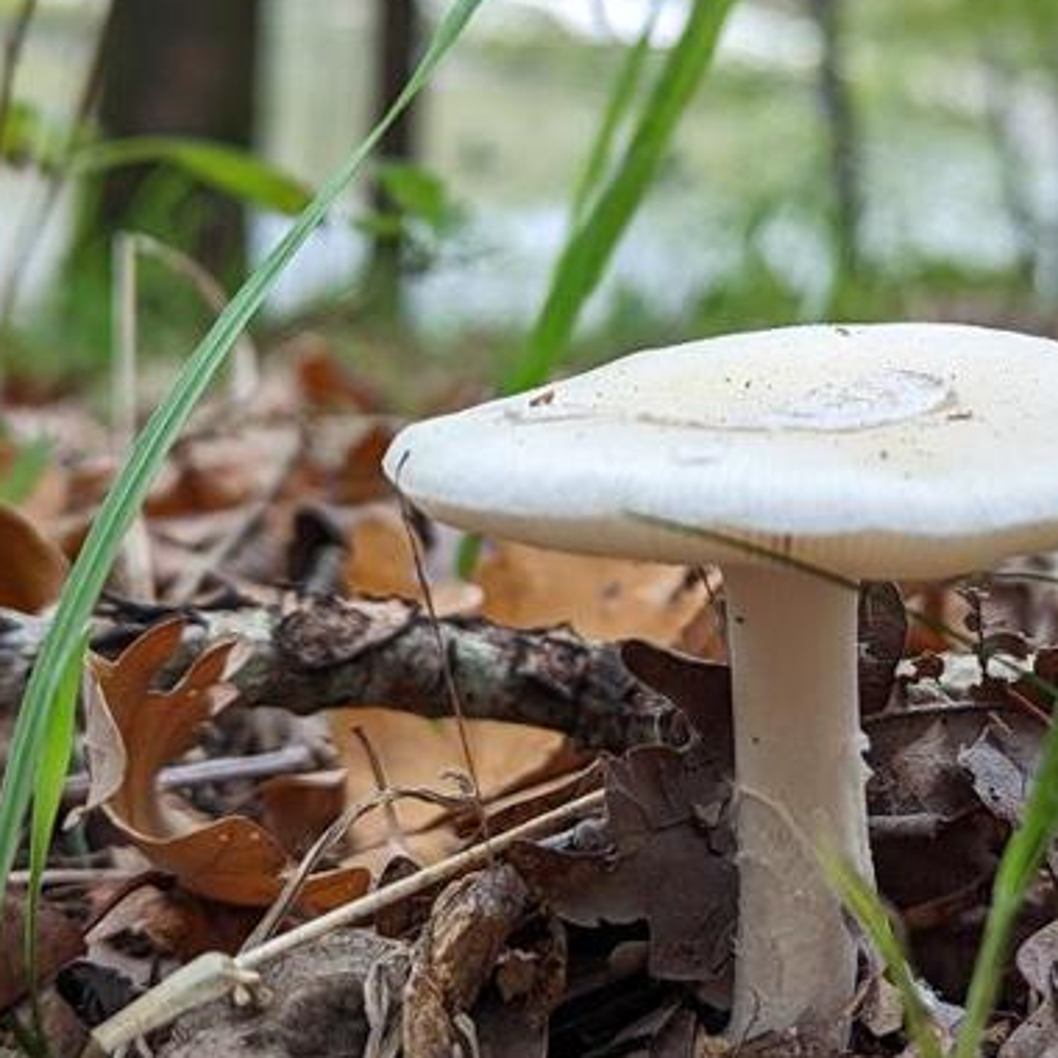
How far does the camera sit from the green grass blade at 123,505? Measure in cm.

28.8

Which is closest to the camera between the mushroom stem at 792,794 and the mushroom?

mushroom

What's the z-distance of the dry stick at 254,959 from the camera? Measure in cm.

29.6

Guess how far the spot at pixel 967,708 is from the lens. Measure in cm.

34.0

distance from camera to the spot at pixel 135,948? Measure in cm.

33.8

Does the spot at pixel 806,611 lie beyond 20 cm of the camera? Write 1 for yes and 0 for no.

1

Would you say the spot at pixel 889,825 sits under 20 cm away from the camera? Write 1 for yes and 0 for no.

0

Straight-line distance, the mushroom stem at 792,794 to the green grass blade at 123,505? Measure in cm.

8.1

